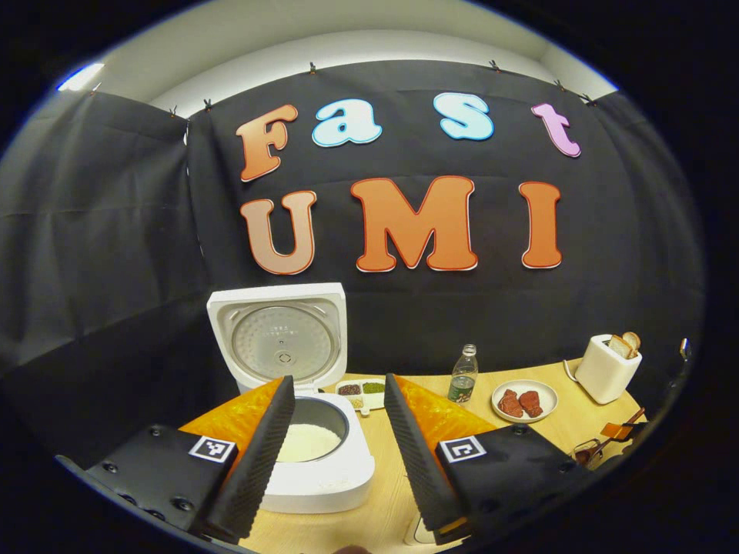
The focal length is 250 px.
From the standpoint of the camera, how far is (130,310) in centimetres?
47.2

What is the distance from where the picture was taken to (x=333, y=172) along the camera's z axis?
714mm

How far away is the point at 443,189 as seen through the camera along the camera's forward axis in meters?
0.64

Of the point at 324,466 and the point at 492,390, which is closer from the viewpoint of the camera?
the point at 324,466

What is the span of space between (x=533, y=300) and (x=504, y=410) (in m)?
0.36

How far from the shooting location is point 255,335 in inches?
15.53

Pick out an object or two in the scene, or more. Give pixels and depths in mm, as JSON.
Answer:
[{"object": "rice cooker", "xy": [305, 431], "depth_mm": 426}]

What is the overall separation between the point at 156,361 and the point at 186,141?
1.15 m

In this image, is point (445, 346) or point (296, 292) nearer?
point (296, 292)

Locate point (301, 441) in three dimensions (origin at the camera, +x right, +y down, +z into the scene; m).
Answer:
(-0.128, 0.391, 0.394)

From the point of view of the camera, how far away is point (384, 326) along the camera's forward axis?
76.8 centimetres

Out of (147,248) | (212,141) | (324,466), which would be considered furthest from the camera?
(212,141)

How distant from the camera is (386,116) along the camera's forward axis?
63.4 cm

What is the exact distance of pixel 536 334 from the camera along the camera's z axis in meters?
0.62

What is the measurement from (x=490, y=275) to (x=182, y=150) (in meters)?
1.40

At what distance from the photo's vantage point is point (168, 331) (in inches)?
24.45

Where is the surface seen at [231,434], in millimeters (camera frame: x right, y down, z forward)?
(-53, 73, 69)

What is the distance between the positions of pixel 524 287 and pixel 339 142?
0.76 meters
